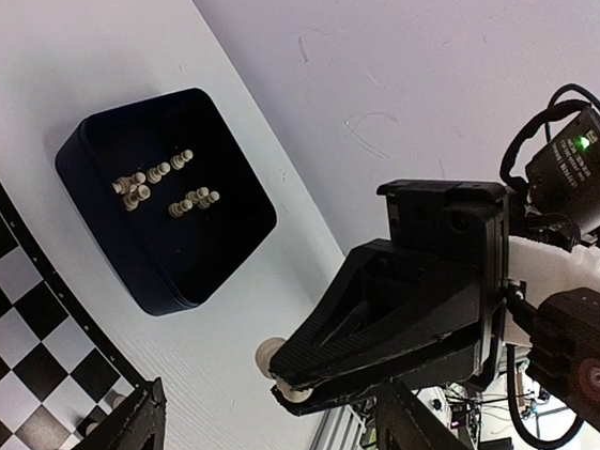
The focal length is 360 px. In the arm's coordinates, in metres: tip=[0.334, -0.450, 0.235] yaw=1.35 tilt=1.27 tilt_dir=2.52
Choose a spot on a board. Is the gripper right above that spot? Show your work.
Board: pixel (30, 372)
Spot straight below the gripper: (44, 399)
Error right in the picture: about -0.014 m
Error up in the picture: about 0.016 m
Picture right, in the arm's axes = (cos(yaw), sin(yaw)) = (cos(1.35), sin(1.35)) = (0.219, 0.976)
Picture up, in the arm's axes = (-sin(yaw), cos(yaw)) = (-0.976, 0.219)
Move = error right * picture right + error up * picture up = -0.014 * (0.219, 0.976) + 0.016 * (-0.976, 0.219) = (-0.019, -0.010) m
Target = tip + move = (0.334, -0.450) + (-0.019, -0.010) = (0.315, -0.460) m
Length of the move = sqrt((-0.019)^2 + (-0.010)^2) = 0.021 m
Lined up (within 0.02 m)? 0.021 >= 0.02, so no
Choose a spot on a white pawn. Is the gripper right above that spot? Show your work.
White pawn: pixel (178, 208)
Spot straight below the gripper: (44, 399)
Error right in the picture: about 0.084 m
Error up in the picture: about 0.210 m
Picture right, in the arm's axes = (cos(yaw), sin(yaw)) = (cos(1.35), sin(1.35)) = (0.219, 0.976)
Picture up, in the arm's axes = (-sin(yaw), cos(yaw)) = (-0.976, 0.219)
Move = error right * picture right + error up * picture up = 0.084 * (0.219, 0.976) + 0.210 * (-0.976, 0.219) = (-0.187, 0.128) m
Target = tip + move = (0.334, -0.450) + (-0.187, 0.128) = (0.147, -0.322) m
Length of the move = sqrt((-0.187)^2 + 0.128^2) = 0.227 m
Lined up (within 0.02 m)? 0.227 >= 0.02, so no
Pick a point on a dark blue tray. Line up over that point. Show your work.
Dark blue tray: pixel (118, 142)
Spot straight below the gripper: (44, 399)
Error right in the picture: about 0.000 m
Error up in the picture: about 0.251 m
Picture right, in the arm's axes = (cos(yaw), sin(yaw)) = (cos(1.35), sin(1.35)) = (0.219, 0.976)
Picture up, in the arm's axes = (-sin(yaw), cos(yaw)) = (-0.976, 0.219)
Move = error right * picture right + error up * picture up = 0.000 * (0.219, 0.976) + 0.251 * (-0.976, 0.219) = (-0.245, 0.055) m
Target = tip + move = (0.334, -0.450) + (-0.245, 0.055) = (0.089, -0.395) m
Length of the move = sqrt((-0.245)^2 + 0.055^2) = 0.251 m
Lined up already (within 0.02 m)? 0.251 >= 0.02, so no
